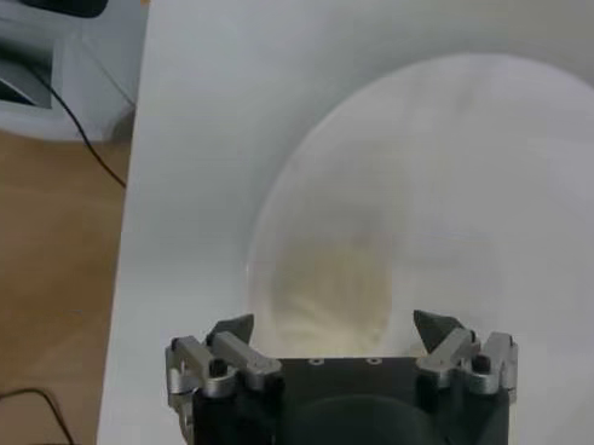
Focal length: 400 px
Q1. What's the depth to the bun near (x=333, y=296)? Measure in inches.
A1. about 10.7 inches

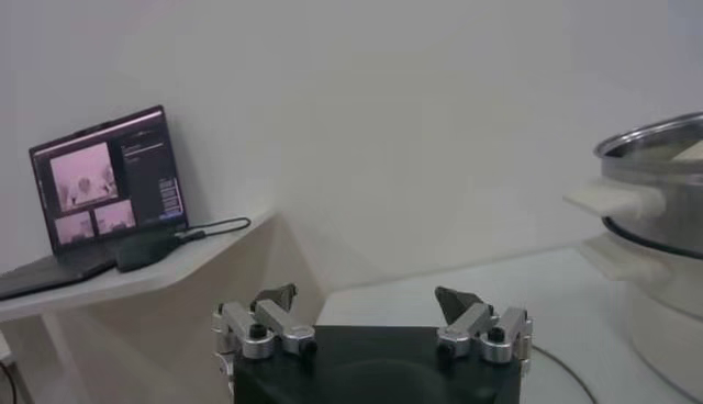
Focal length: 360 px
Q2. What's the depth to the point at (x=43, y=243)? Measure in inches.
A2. about 34.7 inches

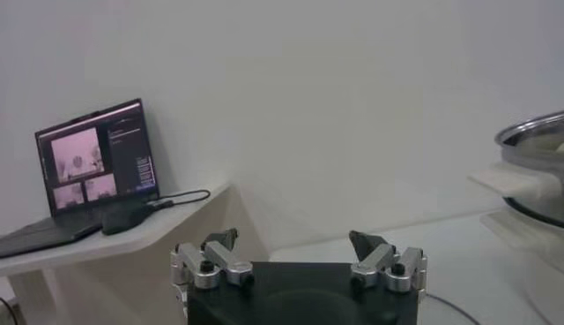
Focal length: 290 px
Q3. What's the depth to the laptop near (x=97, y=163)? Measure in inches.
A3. about 30.2 inches

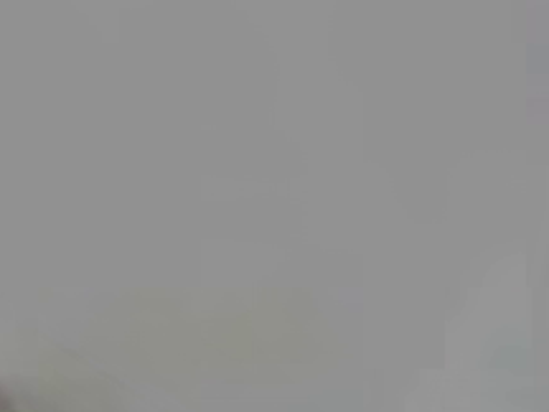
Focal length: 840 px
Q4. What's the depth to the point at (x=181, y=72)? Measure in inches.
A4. about 27.6 inches

